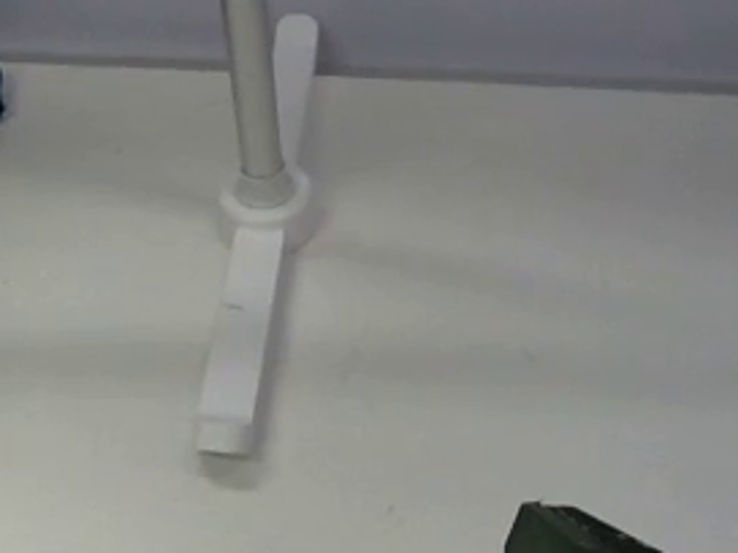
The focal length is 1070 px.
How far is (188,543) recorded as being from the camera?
19.56 inches

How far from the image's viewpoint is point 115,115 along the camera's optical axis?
0.727m

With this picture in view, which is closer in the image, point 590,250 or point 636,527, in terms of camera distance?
point 636,527

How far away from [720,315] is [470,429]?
163mm

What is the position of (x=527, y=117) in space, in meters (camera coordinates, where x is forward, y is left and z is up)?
(0.740, -0.101, 0.103)

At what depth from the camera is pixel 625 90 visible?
0.774 metres

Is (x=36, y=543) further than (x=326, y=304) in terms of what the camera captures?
No

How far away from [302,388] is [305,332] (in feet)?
0.133

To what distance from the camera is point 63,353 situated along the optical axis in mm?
576

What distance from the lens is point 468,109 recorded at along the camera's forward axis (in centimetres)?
74.3

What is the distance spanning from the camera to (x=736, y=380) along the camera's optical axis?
58.8cm

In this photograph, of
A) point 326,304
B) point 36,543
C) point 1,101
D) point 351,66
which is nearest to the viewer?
point 36,543

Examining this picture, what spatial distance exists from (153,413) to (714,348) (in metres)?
0.301

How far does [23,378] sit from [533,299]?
287 millimetres

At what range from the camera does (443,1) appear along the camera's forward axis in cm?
76.0

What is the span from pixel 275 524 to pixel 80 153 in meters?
0.313

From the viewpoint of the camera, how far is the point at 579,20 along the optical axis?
0.766 metres

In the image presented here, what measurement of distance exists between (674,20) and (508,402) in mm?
329

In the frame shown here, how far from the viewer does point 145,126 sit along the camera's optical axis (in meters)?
0.721

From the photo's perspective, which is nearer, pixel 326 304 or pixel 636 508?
pixel 636 508

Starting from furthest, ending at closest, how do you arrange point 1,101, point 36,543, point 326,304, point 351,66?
1. point 351,66
2. point 1,101
3. point 326,304
4. point 36,543

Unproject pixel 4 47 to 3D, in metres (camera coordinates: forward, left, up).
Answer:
(0.800, 0.278, 0.175)

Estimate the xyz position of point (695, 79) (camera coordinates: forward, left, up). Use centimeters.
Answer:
(79.2, -22.1, 13.3)
